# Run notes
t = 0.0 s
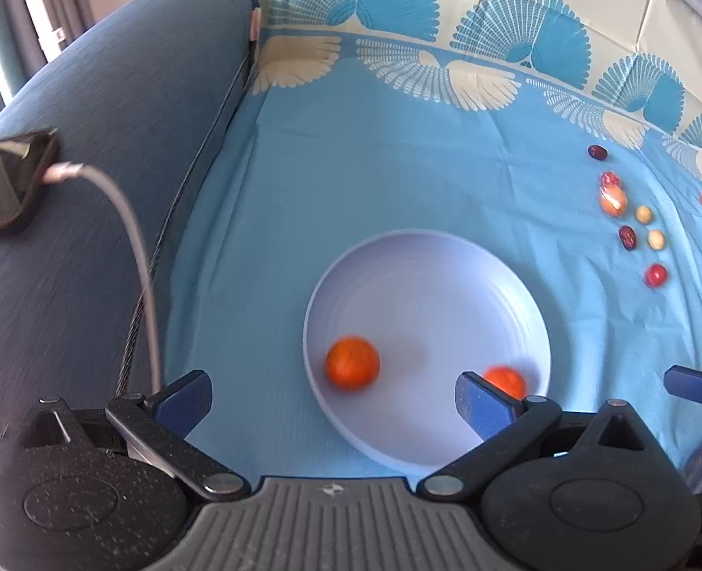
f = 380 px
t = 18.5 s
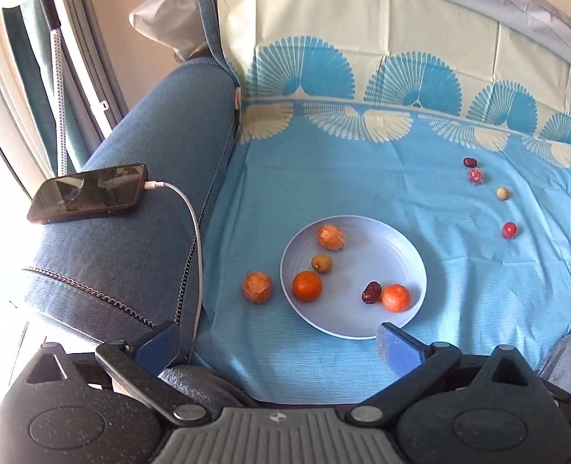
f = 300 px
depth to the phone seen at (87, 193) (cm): 29.5
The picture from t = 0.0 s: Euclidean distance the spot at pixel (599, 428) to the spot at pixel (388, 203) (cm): 31.7
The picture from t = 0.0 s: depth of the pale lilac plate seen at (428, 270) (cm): 31.8
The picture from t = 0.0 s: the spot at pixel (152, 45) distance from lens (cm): 26.3
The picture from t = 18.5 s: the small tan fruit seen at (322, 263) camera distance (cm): 39.6
